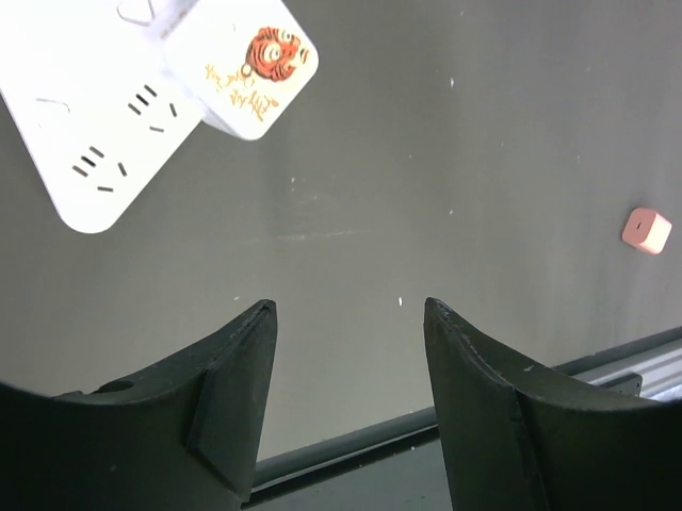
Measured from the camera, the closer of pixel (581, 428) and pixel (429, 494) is pixel (581, 428).
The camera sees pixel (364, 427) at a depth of 37.9cm.
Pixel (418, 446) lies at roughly 41.5cm from the camera.
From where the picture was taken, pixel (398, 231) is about 34.6cm away.
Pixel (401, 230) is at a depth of 34.7cm.
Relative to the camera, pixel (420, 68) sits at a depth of 32.0cm.
